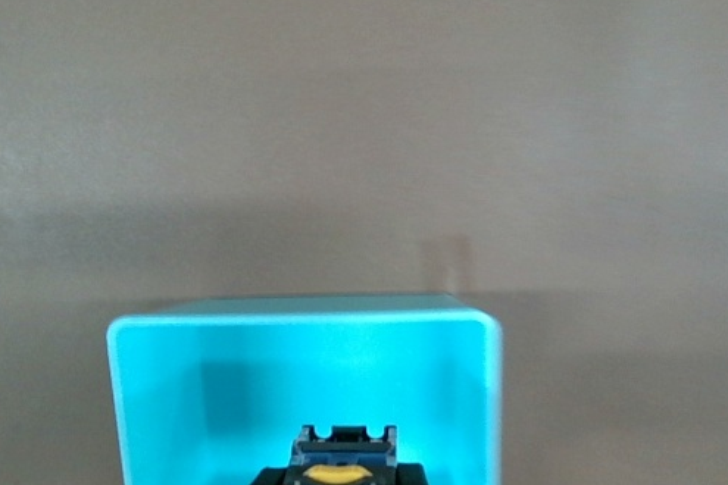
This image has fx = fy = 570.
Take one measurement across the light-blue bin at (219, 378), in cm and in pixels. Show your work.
Physical size ≈ 15.1 cm
Opposite edges: (117, 430), (499, 406)
Apparent size = sqrt((499 - 117)^2 + (430 - 406)^2) = 383 px
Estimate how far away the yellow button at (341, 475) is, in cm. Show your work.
Physical size ≈ 1.6 cm
Opposite edges: (305, 475), (371, 475)
Apparent size = 371 - 305 = 66 px
Depth = focal length * physical size / apparent size = 570 * 1.6 / 66 = 13.8 cm
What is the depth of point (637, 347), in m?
0.289
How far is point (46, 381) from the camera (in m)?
0.301
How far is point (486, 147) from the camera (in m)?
0.273
